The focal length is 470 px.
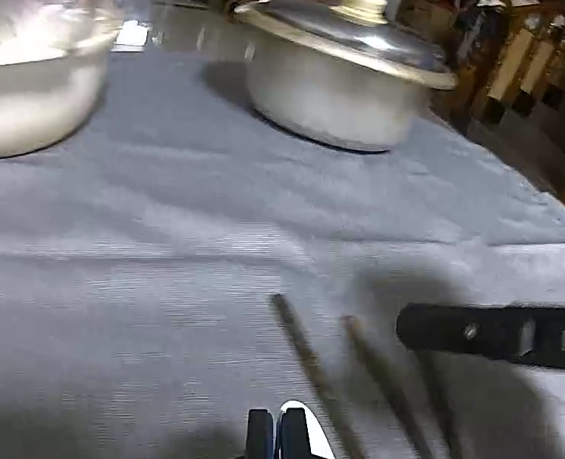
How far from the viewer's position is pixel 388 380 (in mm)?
215

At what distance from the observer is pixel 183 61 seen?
0.53 m

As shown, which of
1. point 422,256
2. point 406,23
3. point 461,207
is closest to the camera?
point 422,256

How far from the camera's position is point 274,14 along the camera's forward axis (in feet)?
1.25

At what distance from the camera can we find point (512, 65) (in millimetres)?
2852

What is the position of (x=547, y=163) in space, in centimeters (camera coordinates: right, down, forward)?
(155.9, -44.2, 242.2)

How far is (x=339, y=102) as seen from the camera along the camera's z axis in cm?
39.3

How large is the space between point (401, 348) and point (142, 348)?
133 mm

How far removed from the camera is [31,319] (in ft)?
0.60

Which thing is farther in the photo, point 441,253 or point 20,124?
point 441,253

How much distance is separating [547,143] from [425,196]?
2.72 meters

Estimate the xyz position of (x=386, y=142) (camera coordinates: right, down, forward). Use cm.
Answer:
(9.9, -8.5, 43.5)

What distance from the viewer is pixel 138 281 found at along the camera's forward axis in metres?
0.22

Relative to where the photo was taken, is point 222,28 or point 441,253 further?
point 222,28

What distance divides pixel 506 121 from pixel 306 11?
2969 millimetres

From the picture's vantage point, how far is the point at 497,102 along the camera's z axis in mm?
3001

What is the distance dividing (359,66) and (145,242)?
23.1cm
